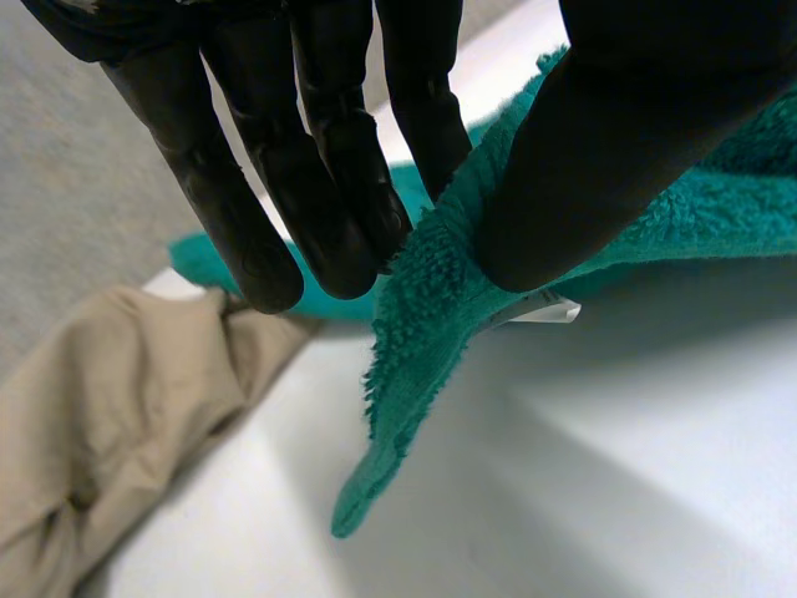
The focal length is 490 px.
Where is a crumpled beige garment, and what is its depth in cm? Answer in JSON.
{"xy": [112, 424], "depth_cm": 24.1}
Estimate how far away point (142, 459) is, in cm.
23.2
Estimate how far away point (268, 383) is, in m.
0.272
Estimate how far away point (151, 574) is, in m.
0.207
